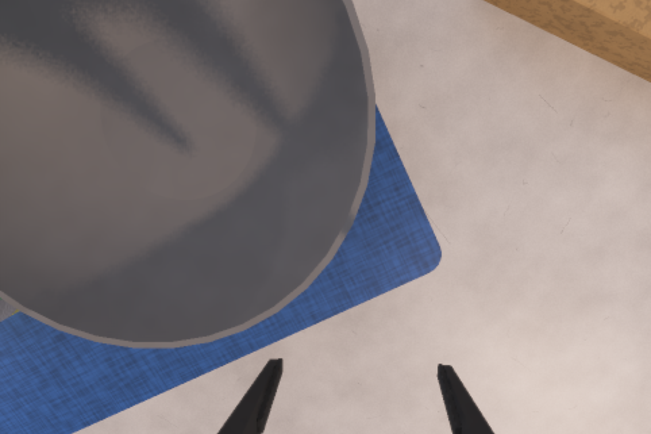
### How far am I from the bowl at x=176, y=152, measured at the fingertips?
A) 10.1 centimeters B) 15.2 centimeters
B

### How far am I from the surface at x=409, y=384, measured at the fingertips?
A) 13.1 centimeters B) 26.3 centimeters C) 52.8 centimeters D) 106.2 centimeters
A

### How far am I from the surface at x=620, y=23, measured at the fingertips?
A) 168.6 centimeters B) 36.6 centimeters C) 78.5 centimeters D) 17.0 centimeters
D

